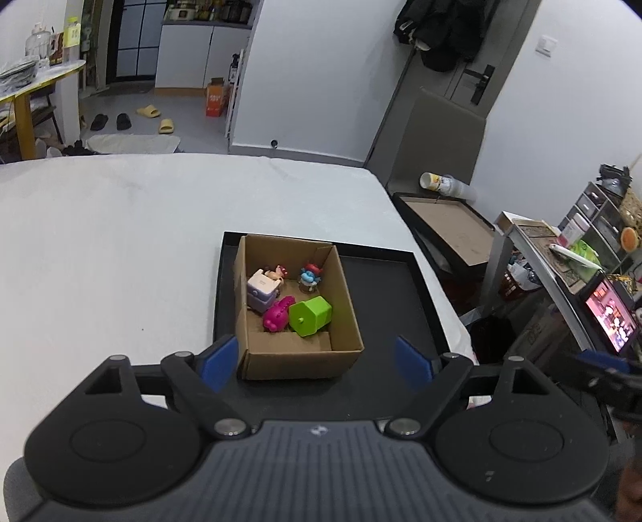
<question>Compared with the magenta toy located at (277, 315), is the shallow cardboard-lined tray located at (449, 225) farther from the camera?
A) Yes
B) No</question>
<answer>A</answer>
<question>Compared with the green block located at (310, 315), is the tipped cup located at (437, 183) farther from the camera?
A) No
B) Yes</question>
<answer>B</answer>
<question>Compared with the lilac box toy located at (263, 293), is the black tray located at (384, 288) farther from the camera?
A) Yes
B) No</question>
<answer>A</answer>
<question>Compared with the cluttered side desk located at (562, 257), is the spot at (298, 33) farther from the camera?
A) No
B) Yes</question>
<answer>B</answer>
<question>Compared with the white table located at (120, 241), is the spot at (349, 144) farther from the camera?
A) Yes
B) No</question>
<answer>A</answer>
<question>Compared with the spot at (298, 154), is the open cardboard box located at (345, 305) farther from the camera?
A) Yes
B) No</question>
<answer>B</answer>
